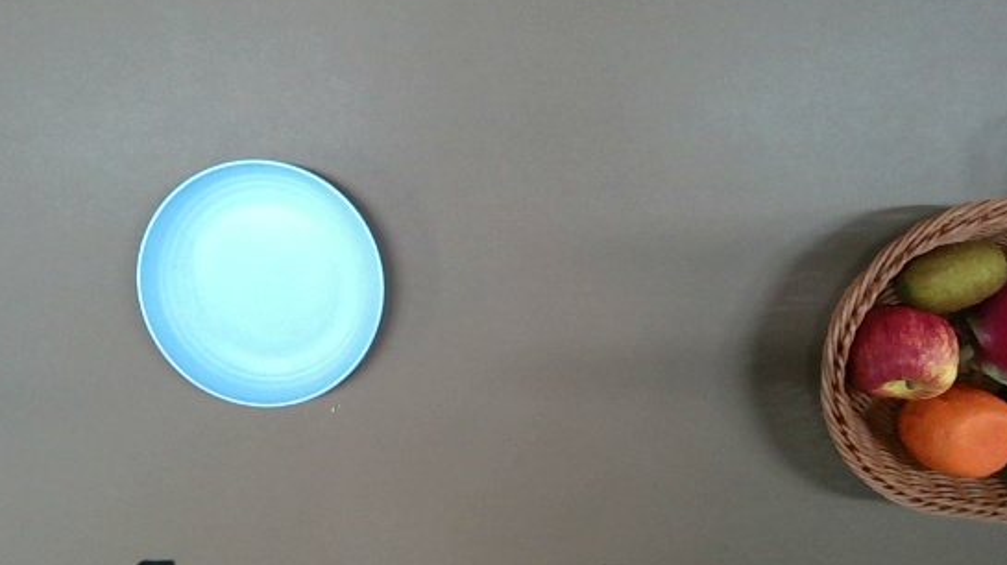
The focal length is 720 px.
(1) Find the real distance, not the image one, between the blue plate at x=257, y=264 and the orange fruit at x=959, y=432. Answer in a sentence.
Solution: That's roughly 55.0 centimetres.
(2) Planning a pinch grasp on the blue plate at x=257, y=264: how wide is it? Tell me briefly.
Solution: 19.8 centimetres or so.
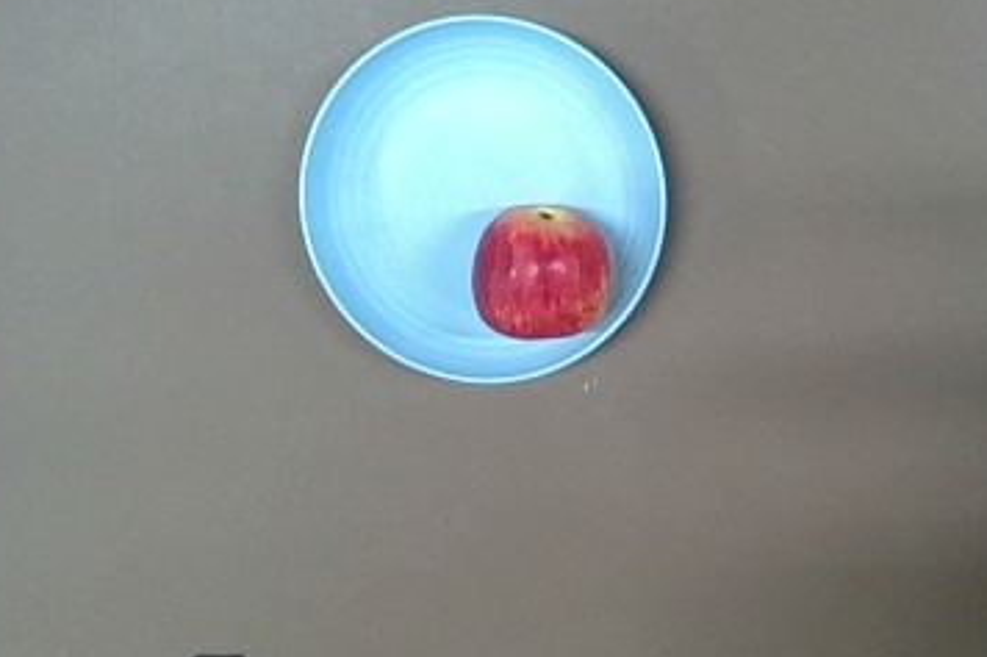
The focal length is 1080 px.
(3) Find the real distance, not the image one, between the red apple at x=544, y=253 and the light blue plate at x=464, y=117. Answer in a sentence.
Solution: That's roughly 10.1 centimetres.
(4) Planning a pinch grasp on the red apple at x=544, y=253: how wide is it? Tell me briefly.
Solution: 7.0 centimetres or so.
